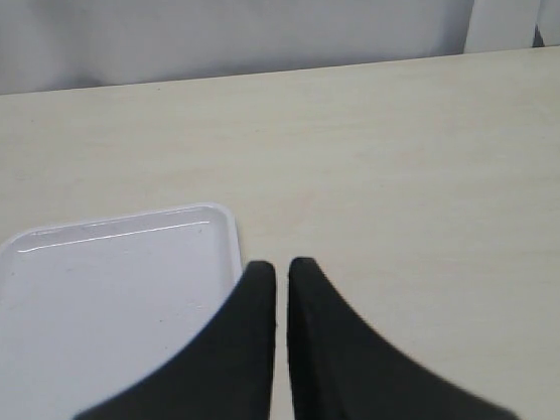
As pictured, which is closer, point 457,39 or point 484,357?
point 484,357

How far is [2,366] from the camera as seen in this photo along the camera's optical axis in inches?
13.18

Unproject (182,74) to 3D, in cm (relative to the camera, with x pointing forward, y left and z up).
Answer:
(69.7, 13.9, 19.5)

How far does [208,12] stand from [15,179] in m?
0.32

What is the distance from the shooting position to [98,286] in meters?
0.39

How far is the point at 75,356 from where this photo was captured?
338 millimetres

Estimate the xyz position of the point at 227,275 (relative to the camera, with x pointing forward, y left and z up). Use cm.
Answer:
(38.5, 4.1, -5.0)

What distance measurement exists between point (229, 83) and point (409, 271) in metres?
0.40

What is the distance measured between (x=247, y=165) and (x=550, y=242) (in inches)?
10.78

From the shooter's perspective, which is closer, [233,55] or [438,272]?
[438,272]

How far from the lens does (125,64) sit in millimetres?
681

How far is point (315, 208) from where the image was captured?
0.44m

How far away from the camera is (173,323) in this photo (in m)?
0.35

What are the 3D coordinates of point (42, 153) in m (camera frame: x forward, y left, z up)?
(0.547, 0.265, 0.063)

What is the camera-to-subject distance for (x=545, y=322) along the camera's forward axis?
340mm

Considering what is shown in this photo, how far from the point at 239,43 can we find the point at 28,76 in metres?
0.30

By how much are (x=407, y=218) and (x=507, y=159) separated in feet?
0.45

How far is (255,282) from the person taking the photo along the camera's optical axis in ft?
0.33

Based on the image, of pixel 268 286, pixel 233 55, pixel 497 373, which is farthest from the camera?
pixel 233 55

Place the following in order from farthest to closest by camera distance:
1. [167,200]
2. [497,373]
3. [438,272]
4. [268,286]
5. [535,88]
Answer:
[535,88], [167,200], [438,272], [497,373], [268,286]

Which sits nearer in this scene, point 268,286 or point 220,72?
point 268,286

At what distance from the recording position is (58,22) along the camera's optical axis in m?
0.64

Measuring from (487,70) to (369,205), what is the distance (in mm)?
330
